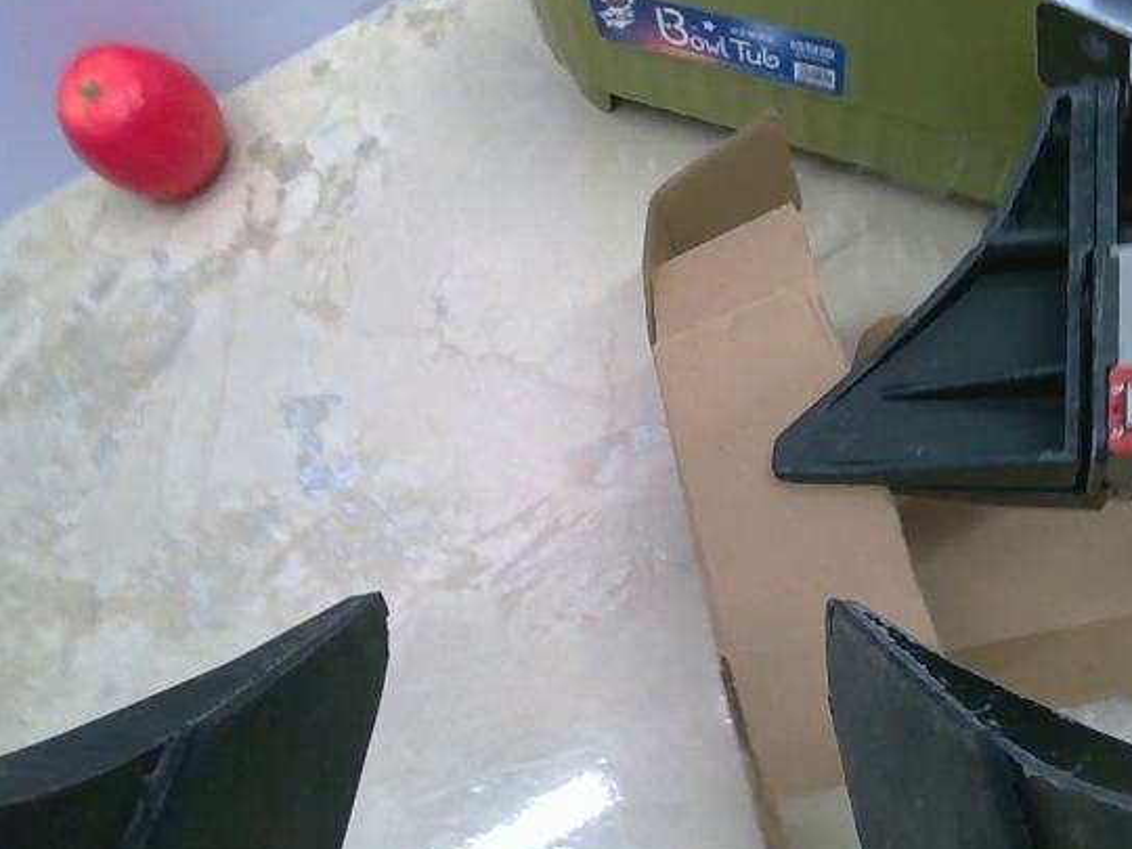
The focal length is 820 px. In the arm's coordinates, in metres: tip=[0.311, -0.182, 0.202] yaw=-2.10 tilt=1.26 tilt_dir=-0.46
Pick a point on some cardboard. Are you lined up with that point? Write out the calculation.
Cardboard: pixel (1047, 600)
Where the gripper would land if lowered straight down: (719, 736)
Error right in the picture: about 0.130 m
Error up in the picture: about 0.047 m
Picture right, in the arm's axes = (cos(yaw), sin(yaw)) = (cos(-2.10), sin(-2.10)) = (-0.505, -0.863)
Picture up, in the arm's axes = (-sin(yaw), cos(yaw)) = (0.863, -0.505)
Move = error right * picture right + error up * picture up = 0.130 * (-0.505, -0.863) + 0.047 * (0.863, -0.505) = (-0.025, -0.136) m
Goal = tip + move = (0.311, -0.182) + (-0.025, -0.136) = (0.286, -0.318) m
Length of the move = sqrt((-0.025)^2 + (-0.136)^2) = 0.138 m
Lined up (within 0.02 m)? 0.138 >= 0.02, so no
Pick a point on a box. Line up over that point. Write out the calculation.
Box: pixel (921, 93)
Where the gripper would land if lowered straight down: (719, 736)
Error right in the picture: about 0.098 m
Error up in the picture: about 0.227 m
Picture right, in the arm's axes = (cos(yaw), sin(yaw)) = (cos(-2.10), sin(-2.10)) = (-0.505, -0.863)
Picture up, in the arm's axes = (-sin(yaw), cos(yaw)) = (0.863, -0.505)
Move = error right * picture right + error up * picture up = 0.098 * (-0.505, -0.863) + 0.227 * (0.863, -0.505) = (0.146, -0.199) m
Goal = tip + move = (0.311, -0.182) + (0.146, -0.199) = (0.457, -0.381) m
Length of the move = sqrt(0.146^2 + (-0.199)^2) = 0.247 m
Lined up before moving (within 0.02 m)? 0.247 >= 0.02, so no
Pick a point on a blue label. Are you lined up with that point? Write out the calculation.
Blue label: pixel (768, 51)
Where the gripper would land if lowered straight down: (719, 736)
Error right in the picture: about 0.041 m
Error up in the picture: about 0.259 m
Picture right, in the arm's axes = (cos(yaw), sin(yaw)) = (cos(-2.10), sin(-2.10)) = (-0.505, -0.863)
Picture up, in the arm's axes = (-sin(yaw), cos(yaw)) = (0.863, -0.505)
Move = error right * picture right + error up * picture up = 0.041 * (-0.505, -0.863) + 0.259 * (0.863, -0.505) = (0.203, -0.166) m
Goal = tip + move = (0.311, -0.182) + (0.203, -0.166) = (0.514, -0.348) m
Length of the move = sqrt(0.203^2 + (-0.166)^2) = 0.262 m
Lined up (within 0.02 m)? 0.262 >= 0.02, so no
